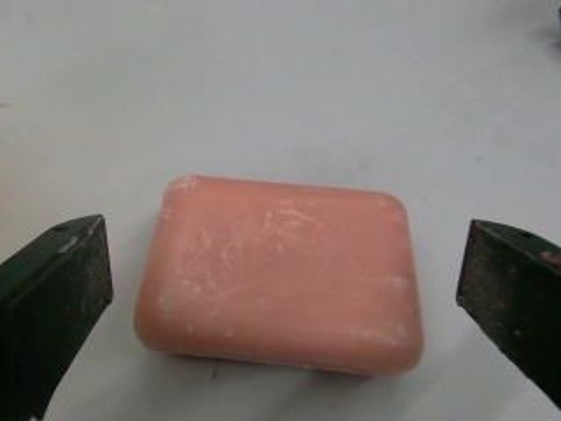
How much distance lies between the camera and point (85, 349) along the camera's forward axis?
0.112 meters

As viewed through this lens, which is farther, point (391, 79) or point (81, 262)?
point (391, 79)

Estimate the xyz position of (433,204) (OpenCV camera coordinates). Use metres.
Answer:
(0.060, -0.002, 0.156)

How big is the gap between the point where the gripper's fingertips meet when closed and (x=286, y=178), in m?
0.047

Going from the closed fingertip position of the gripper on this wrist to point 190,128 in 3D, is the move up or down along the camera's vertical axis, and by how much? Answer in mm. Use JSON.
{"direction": "up", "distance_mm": 43}

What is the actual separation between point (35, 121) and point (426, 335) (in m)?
0.179

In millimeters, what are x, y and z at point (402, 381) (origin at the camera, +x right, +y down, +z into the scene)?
(37, 52, 118)

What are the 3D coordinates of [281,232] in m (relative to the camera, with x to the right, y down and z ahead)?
(0.000, 0.006, 0.108)

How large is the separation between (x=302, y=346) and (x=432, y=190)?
0.094 m

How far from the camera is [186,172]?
15.2 cm

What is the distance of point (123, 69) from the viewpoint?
183mm

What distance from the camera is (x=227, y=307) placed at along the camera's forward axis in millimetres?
95

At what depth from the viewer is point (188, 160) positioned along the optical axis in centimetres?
15.6

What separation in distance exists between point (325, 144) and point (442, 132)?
2.16 inches

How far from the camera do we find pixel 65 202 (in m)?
0.139

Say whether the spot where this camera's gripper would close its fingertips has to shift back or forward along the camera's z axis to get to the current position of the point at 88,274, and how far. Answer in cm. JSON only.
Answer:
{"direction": "back", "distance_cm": 3.5}

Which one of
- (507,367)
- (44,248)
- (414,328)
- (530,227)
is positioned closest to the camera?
(44,248)

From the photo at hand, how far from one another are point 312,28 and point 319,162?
0.096 meters

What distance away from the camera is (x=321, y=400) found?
0.113 m

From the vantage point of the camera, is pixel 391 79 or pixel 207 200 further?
pixel 391 79

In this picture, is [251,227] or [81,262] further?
[251,227]

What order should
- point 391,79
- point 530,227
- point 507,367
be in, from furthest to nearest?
point 391,79
point 530,227
point 507,367

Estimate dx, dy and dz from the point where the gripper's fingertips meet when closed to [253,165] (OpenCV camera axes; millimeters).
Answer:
(-11, -25, 44)

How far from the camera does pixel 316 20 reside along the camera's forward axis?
218mm

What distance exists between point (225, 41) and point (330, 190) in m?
0.126

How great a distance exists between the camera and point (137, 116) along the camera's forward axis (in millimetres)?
166

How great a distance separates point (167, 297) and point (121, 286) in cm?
3.8
